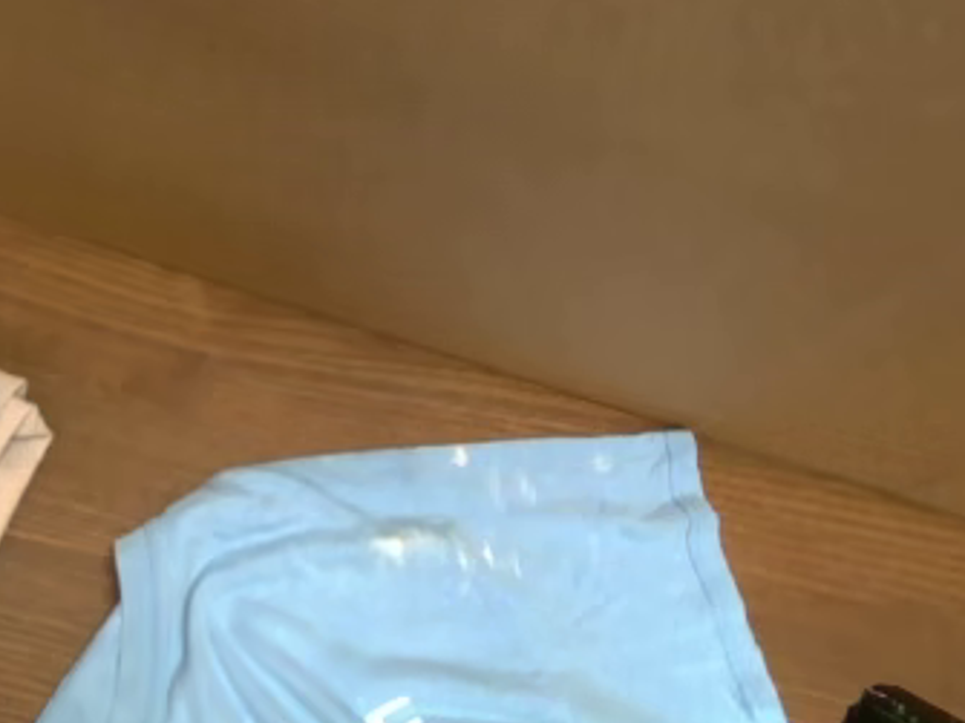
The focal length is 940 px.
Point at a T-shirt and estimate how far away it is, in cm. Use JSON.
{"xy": [419, 701], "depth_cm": 44.3}
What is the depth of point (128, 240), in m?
0.500
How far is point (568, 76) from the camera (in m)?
0.337
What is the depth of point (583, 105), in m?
0.348
